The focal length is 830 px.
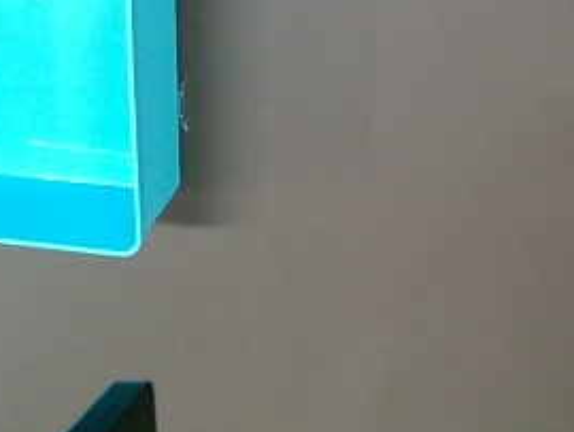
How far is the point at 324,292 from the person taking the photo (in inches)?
27.91

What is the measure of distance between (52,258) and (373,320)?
0.277m

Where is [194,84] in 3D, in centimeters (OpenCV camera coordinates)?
(-7.1, -10.4, 66.5)

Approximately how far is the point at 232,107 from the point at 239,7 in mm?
80

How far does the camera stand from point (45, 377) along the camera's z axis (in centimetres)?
80.6

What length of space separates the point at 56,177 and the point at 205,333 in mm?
179

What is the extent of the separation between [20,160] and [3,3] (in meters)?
0.129

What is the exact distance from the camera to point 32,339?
0.793 meters

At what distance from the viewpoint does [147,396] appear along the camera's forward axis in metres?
0.163

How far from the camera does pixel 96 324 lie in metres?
0.772

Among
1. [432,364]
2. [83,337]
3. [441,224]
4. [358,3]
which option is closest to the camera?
[358,3]

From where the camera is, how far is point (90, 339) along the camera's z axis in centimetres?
77.9

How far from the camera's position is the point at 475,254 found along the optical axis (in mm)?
663

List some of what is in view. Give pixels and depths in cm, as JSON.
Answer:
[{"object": "teal bin", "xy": [152, 9], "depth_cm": 59.5}]

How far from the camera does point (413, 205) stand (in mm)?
660

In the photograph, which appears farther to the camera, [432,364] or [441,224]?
[432,364]

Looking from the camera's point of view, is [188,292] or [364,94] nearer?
[364,94]

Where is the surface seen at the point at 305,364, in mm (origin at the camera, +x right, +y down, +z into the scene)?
(18, 127, 740)
